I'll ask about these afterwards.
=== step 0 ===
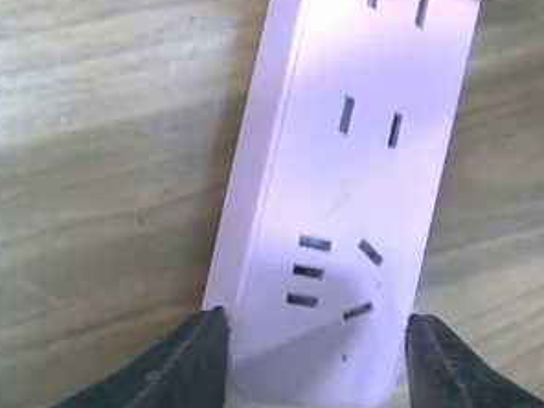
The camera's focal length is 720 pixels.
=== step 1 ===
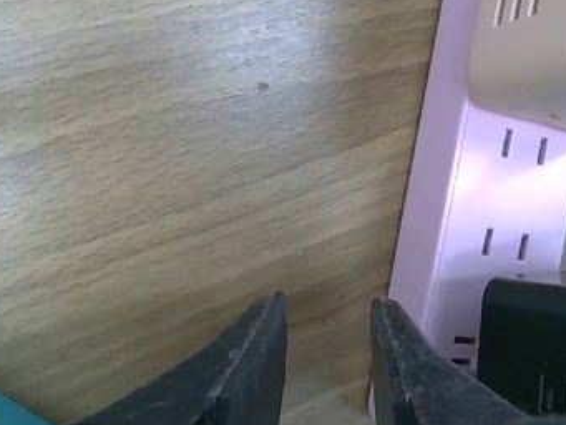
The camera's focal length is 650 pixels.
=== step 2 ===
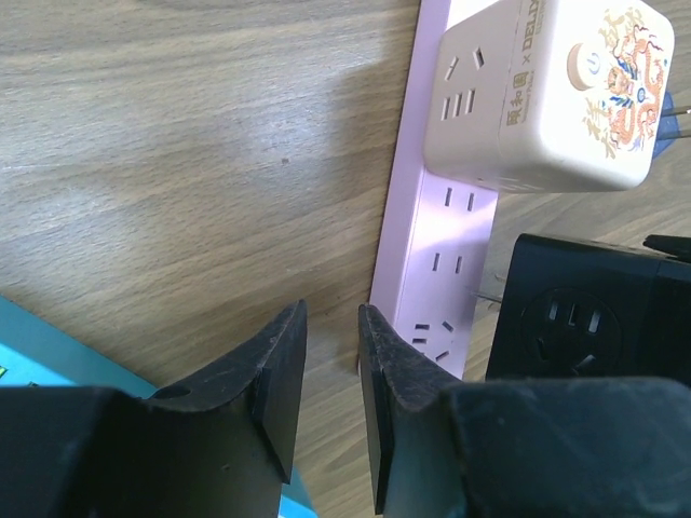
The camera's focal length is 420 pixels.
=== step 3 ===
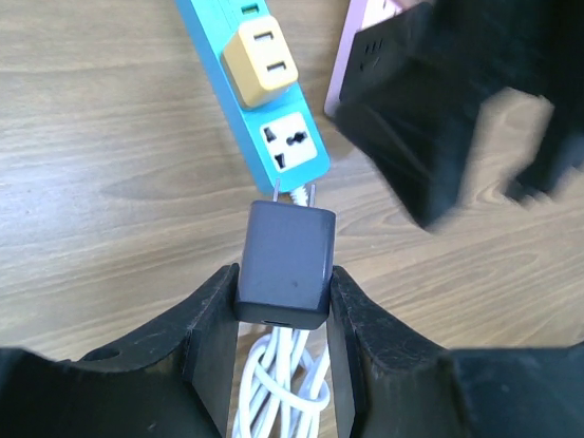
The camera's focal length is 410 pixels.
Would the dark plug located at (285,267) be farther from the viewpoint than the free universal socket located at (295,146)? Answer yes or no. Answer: No
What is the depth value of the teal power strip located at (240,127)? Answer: About 28.5 cm
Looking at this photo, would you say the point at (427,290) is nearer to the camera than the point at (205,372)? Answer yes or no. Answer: No
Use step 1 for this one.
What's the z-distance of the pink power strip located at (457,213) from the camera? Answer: About 17.2 cm
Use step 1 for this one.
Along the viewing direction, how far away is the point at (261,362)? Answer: About 11.2 cm
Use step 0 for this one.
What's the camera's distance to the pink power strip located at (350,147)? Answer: About 15.7 cm
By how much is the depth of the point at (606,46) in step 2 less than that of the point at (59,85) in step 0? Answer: 4.9 cm
